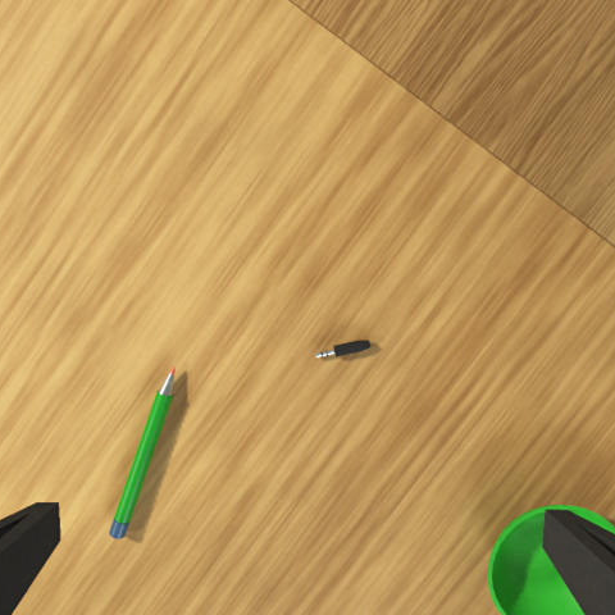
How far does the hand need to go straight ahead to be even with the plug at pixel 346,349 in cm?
28.1
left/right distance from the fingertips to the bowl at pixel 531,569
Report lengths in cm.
17.0 to the right
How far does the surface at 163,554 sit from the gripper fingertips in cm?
35.6
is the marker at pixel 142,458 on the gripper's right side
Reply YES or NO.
NO
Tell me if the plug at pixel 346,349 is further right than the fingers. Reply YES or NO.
YES
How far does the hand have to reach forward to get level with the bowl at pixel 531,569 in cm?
27.9
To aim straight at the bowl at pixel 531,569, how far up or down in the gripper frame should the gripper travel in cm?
20.1 down
